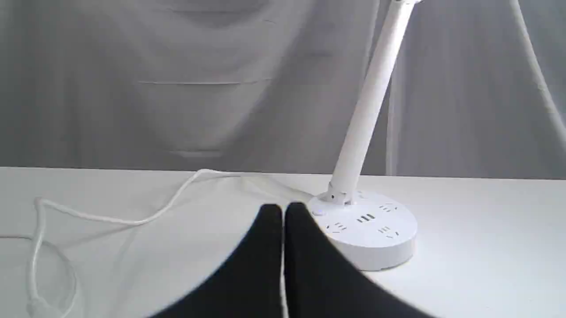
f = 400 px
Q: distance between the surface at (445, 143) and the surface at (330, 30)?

0.59 m.

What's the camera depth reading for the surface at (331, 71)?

1.42 m.

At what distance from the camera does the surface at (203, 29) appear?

1.40 m.

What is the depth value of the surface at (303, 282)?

0.07 m.

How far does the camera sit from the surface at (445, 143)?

1.46 m.

